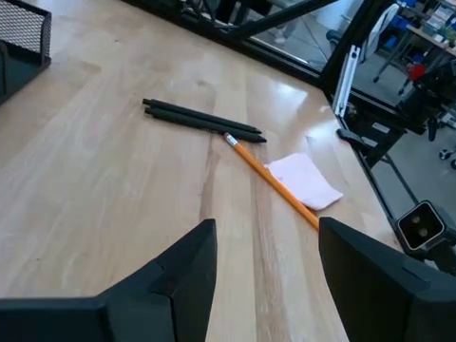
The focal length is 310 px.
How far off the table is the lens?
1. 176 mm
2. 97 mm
1.
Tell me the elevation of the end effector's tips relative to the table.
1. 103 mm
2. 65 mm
1.
